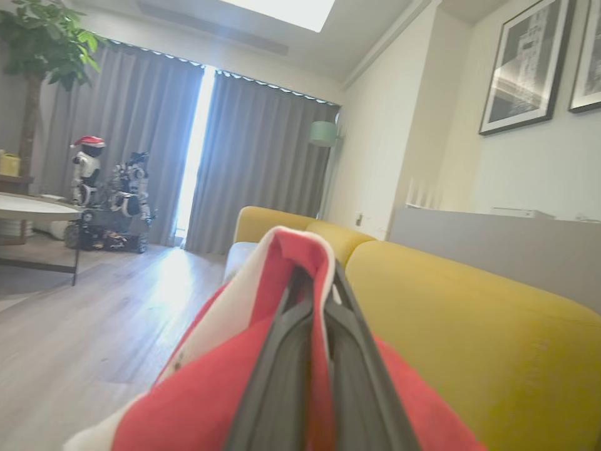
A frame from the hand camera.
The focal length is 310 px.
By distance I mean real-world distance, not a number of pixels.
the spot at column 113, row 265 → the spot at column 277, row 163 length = 208 cm
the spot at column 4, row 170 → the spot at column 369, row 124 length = 288 cm
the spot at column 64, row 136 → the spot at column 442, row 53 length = 367 cm
